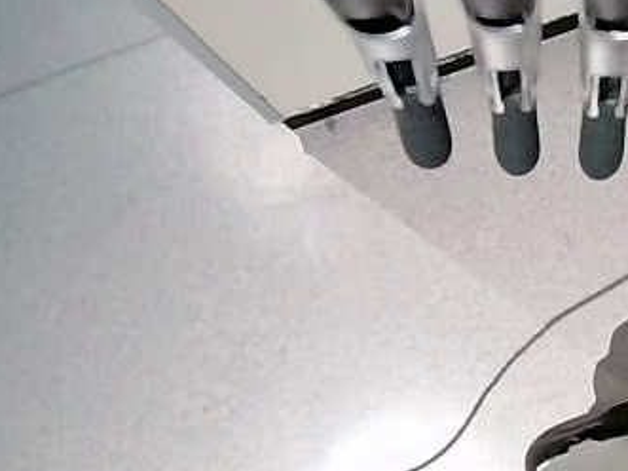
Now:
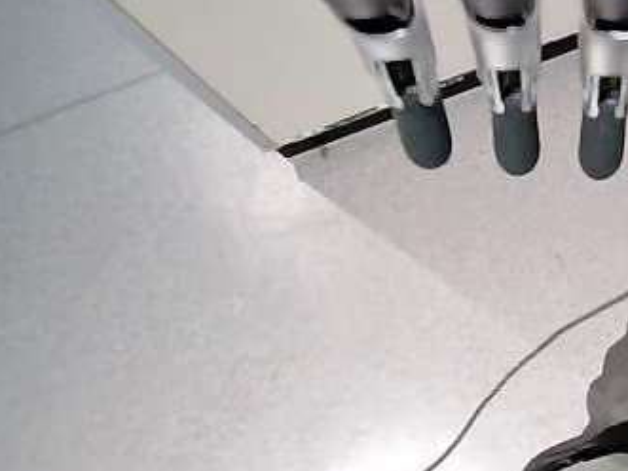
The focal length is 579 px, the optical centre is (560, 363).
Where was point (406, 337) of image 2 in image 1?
[415, 314]
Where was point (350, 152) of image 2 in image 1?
[356, 126]
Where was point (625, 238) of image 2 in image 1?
out of view
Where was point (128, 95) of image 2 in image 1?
[128, 60]
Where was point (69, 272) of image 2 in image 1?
[72, 242]
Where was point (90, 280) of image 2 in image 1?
[94, 250]
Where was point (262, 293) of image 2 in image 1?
[269, 267]
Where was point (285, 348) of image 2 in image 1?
[293, 323]
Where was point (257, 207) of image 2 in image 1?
[263, 180]
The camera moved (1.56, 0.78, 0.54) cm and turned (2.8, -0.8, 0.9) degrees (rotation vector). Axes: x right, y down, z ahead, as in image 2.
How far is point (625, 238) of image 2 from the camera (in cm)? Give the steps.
Same point in image 1: out of view, so can't triangulate
Depth ≈ 59.7 cm
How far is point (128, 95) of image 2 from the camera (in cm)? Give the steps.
Same point in image 1: (128, 60)
Lens distortion: too large to triangulate
Depth ≈ 62.2 cm
